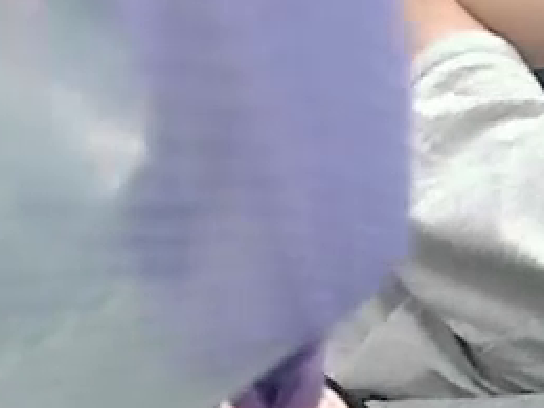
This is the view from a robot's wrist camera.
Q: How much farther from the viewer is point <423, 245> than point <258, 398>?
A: 39.3 centimetres
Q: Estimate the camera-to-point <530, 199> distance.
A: 47.5 centimetres
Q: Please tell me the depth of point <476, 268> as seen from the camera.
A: 48.2 centimetres
